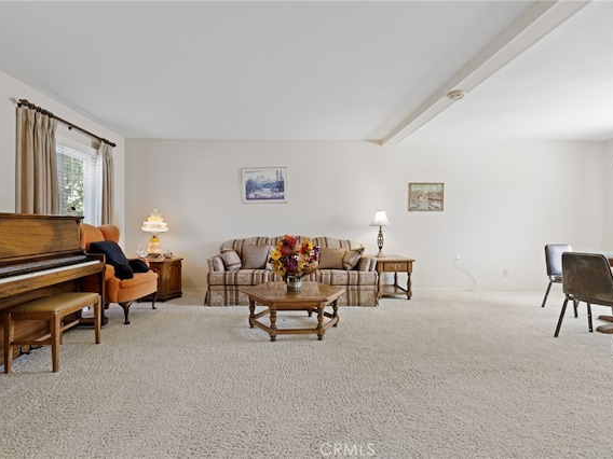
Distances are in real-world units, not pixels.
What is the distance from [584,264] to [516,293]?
2531mm

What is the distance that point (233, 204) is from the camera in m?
5.60

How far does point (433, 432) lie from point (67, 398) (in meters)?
2.19

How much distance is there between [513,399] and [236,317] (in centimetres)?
279

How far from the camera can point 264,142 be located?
5633 mm

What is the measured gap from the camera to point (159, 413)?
189cm

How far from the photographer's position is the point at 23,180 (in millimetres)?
3187

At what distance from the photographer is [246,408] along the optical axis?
1.97 metres

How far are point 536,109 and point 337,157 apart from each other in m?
2.75

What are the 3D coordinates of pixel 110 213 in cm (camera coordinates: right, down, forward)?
(-287, -23, 475)

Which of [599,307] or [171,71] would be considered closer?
[171,71]

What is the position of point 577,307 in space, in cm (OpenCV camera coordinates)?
(344, 99, 440)

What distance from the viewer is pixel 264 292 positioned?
3.36 metres

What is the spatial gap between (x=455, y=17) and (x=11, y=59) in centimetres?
366

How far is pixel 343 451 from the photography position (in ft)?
5.31

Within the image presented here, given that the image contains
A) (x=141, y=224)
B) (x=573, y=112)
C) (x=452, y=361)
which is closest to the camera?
(x=452, y=361)

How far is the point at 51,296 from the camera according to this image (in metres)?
2.76

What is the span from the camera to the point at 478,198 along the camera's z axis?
5811 millimetres

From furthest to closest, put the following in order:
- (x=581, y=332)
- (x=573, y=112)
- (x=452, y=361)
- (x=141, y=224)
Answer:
(x=141, y=224) > (x=573, y=112) > (x=581, y=332) > (x=452, y=361)

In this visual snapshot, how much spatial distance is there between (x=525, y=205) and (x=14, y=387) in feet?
22.7

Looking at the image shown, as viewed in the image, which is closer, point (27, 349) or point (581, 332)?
point (27, 349)

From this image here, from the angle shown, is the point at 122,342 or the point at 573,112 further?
the point at 573,112

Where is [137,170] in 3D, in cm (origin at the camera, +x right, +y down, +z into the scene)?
(-286, -99, 550)
